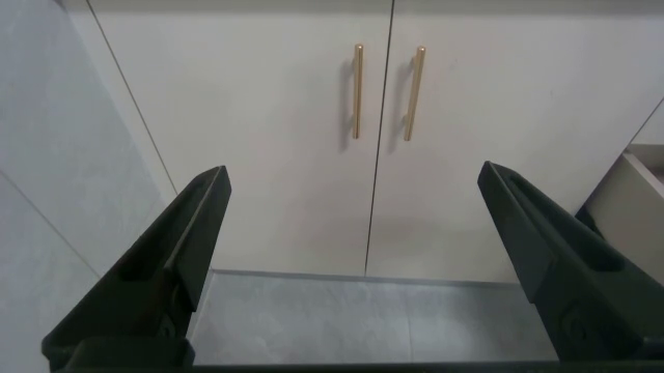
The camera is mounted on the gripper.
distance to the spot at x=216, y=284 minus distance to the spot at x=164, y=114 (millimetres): 355
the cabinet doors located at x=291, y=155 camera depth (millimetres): 630
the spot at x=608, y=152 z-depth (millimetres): 591
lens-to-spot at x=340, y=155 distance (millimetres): 624
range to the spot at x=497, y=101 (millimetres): 529
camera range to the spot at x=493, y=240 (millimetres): 782
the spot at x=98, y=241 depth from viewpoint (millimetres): 533
